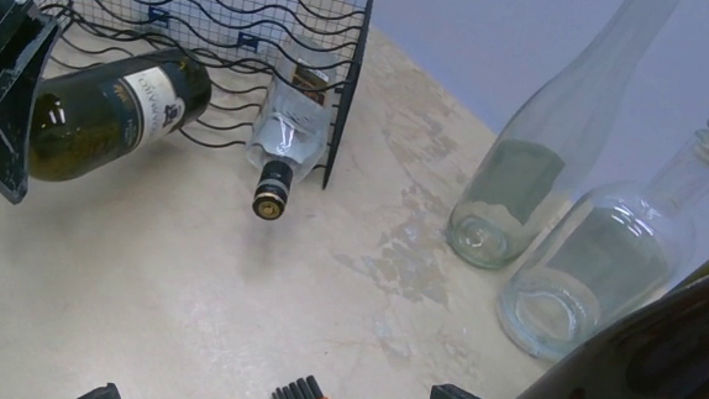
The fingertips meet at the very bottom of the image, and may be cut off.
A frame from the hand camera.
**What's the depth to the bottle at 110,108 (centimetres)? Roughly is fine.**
About 41 cm from the camera.

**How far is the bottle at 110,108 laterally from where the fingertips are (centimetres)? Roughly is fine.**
Around 13 cm to the left.

